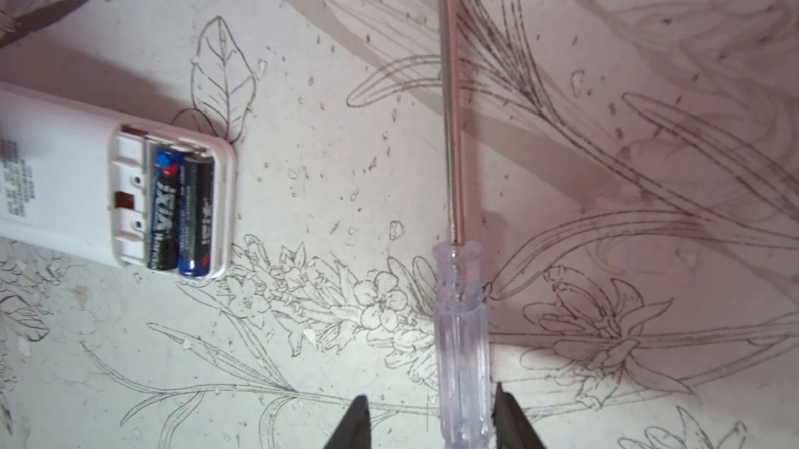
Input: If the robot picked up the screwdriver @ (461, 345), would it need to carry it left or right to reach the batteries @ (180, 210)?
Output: left
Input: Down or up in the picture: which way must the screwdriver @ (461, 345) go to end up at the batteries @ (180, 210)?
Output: up
